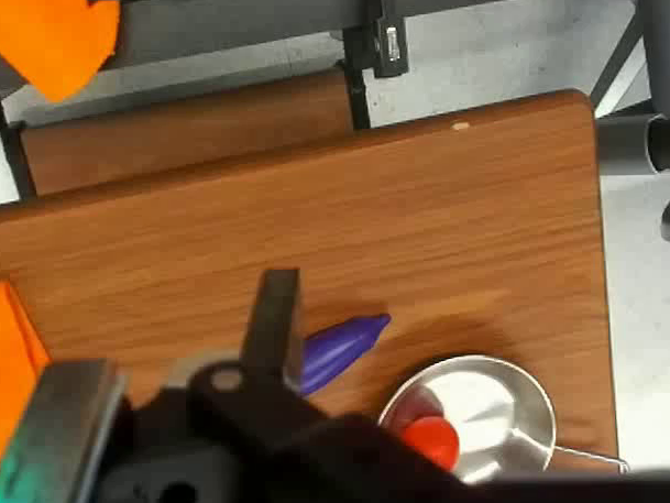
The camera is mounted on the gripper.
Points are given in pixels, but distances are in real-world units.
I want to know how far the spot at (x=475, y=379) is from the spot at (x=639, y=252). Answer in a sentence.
That's roughly 97.4 cm.
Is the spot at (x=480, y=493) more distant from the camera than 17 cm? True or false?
false
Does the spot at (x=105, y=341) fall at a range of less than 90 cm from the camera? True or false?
true
